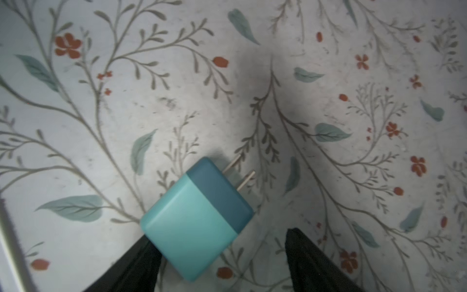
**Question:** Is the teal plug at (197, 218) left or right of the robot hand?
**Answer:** left

